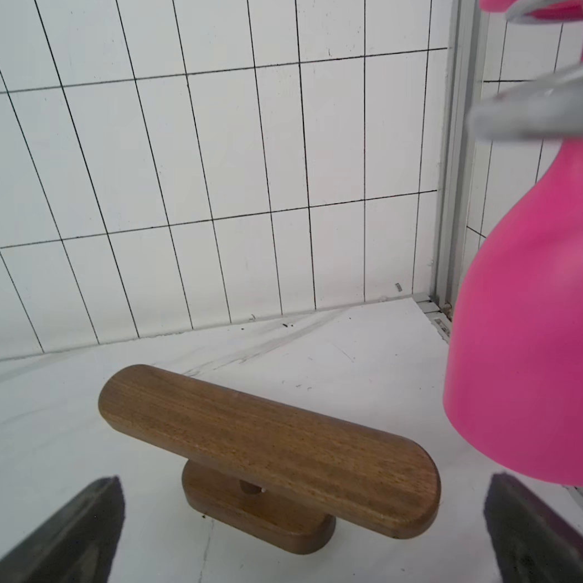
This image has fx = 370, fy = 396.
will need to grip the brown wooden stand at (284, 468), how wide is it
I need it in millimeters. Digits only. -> 95
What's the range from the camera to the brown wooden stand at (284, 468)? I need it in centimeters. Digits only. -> 23.1
